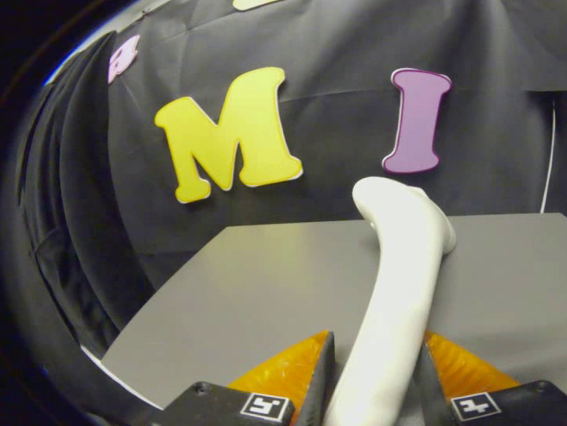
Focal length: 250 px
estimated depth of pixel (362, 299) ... 16.1 centimeters.
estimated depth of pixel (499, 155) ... 39.5 centimeters.
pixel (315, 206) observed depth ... 60.9 centimeters.
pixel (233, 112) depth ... 55.5 centimeters.
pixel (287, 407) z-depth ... 6.2 centimeters.
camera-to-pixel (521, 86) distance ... 29.0 centimeters.
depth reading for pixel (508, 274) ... 12.1 centimeters.
